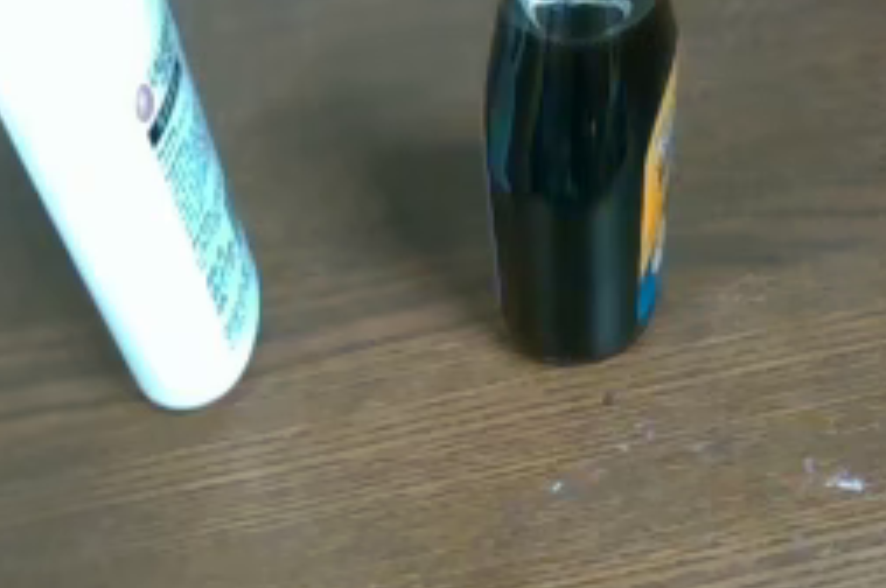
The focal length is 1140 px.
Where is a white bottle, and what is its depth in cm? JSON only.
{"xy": [68, 22], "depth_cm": 18.3}
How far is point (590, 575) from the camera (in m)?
0.221
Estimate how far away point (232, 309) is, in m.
0.244
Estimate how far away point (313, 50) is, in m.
0.329
